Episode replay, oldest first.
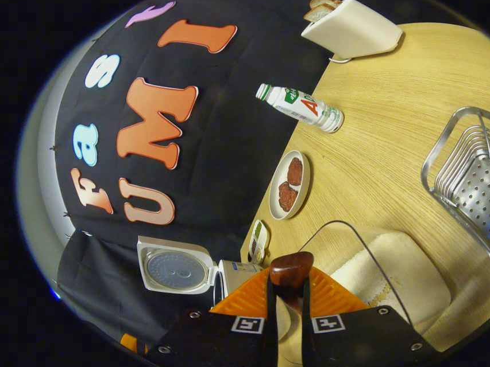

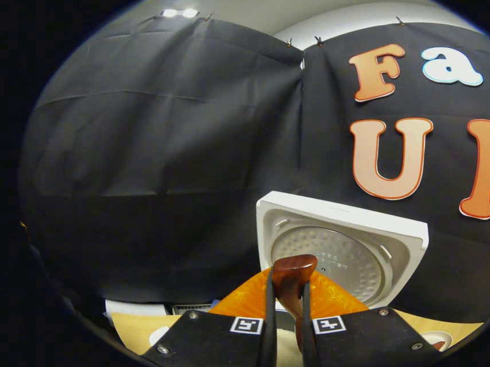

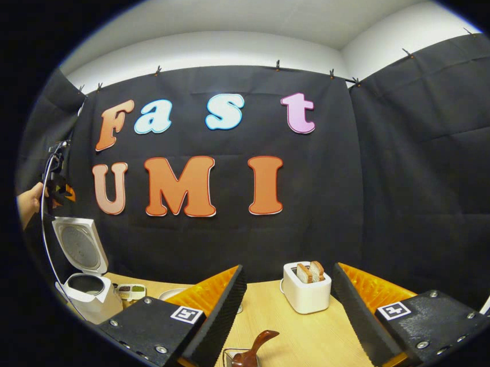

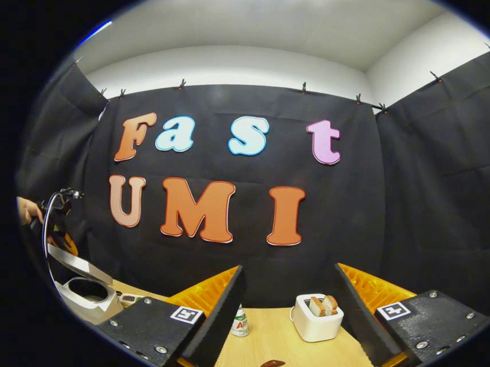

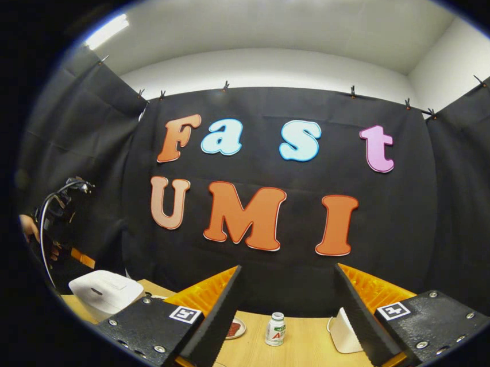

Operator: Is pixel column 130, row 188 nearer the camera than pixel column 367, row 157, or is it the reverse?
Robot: pixel column 367, row 157
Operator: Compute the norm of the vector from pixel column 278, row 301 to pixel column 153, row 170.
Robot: 1062mm
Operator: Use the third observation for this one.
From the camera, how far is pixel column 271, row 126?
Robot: 896mm
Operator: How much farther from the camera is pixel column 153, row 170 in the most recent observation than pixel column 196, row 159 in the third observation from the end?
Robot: 185mm
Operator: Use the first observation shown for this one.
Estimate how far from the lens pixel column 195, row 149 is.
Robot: 720mm
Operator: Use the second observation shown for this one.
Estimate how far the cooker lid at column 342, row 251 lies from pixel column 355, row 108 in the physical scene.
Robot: 689mm
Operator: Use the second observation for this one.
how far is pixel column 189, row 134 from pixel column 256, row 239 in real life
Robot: 561mm
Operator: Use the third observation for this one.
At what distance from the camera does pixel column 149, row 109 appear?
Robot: 866mm
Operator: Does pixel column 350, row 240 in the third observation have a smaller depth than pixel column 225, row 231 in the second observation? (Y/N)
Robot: N
